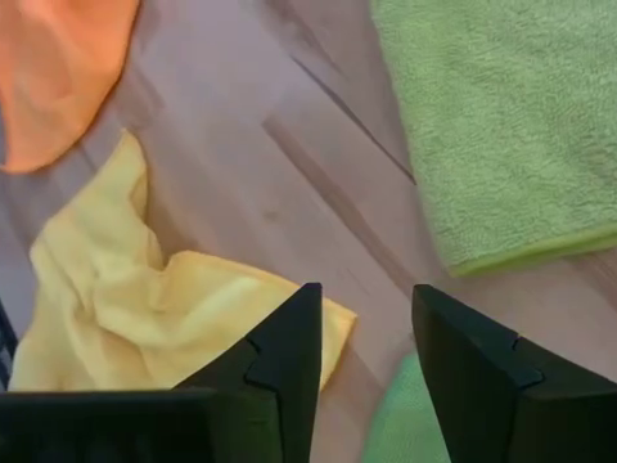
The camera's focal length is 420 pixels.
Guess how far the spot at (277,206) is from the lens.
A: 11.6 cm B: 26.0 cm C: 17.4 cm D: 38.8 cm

B

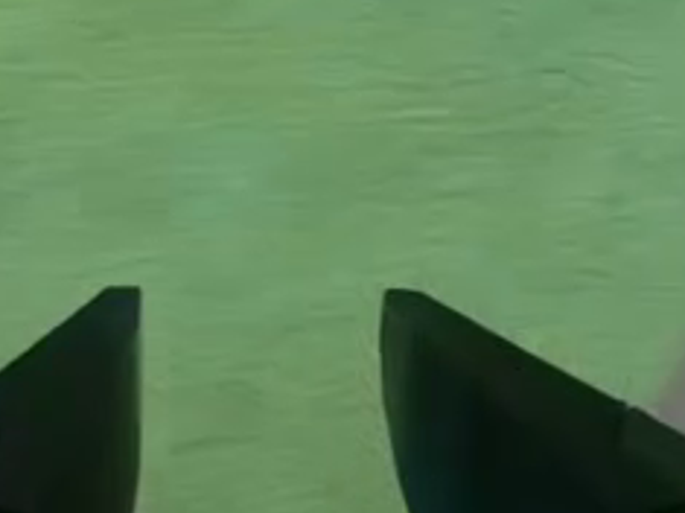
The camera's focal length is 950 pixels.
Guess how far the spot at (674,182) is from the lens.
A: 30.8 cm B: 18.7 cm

B

